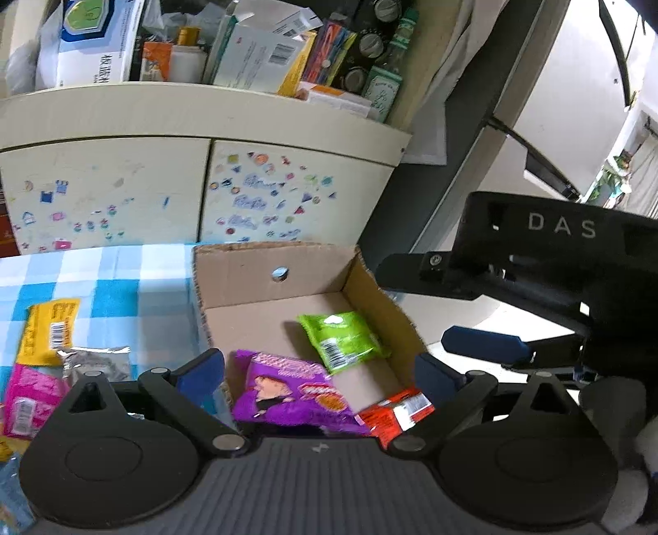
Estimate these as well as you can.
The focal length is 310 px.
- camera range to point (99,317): 251 mm.
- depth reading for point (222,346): 273 mm.
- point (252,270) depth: 297 mm.
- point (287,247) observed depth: 303 mm.
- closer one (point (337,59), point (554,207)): Point (554,207).
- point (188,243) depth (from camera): 370 mm.
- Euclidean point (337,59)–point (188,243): 321 mm.
